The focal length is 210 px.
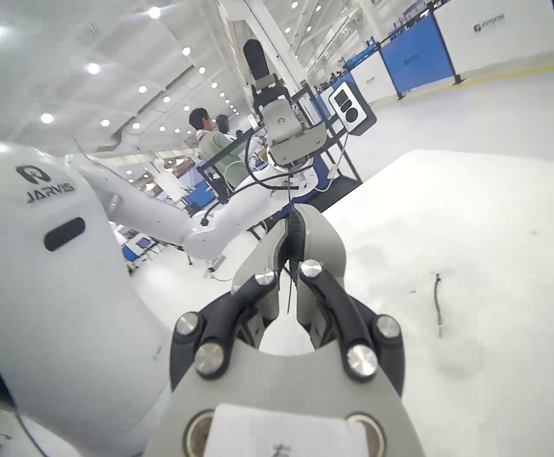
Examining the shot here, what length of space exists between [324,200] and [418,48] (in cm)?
356.6

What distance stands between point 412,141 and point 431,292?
2731mm

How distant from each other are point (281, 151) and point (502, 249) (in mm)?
382

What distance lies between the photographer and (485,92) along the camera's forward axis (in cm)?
230.3

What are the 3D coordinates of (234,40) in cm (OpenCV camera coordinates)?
(-120.1, -419.0, 466.0)

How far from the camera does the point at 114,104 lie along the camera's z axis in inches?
168.18

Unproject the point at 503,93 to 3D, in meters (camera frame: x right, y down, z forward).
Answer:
(2.338, -1.351, 2.061)

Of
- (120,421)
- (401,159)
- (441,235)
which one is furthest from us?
(401,159)

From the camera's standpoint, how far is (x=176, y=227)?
0.502 metres

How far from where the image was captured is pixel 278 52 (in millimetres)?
4212

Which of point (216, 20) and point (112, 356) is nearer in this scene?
point (112, 356)

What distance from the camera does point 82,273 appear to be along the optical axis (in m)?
0.255

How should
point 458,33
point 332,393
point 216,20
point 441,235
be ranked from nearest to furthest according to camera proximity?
1. point 332,393
2. point 441,235
3. point 458,33
4. point 216,20

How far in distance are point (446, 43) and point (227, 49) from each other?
5.042 metres

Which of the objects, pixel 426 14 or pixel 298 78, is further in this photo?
pixel 298 78

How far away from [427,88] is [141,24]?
5.241m

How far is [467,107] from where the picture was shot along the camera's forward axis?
90.28 inches

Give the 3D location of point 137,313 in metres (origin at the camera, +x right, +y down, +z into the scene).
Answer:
(-0.255, 0.164, 0.340)

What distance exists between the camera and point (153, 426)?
0.901ft

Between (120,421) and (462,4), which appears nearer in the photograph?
(120,421)

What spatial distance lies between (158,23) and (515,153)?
217.73 inches

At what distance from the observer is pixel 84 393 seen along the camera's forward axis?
0.748 feet

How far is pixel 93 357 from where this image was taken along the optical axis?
9.59 inches
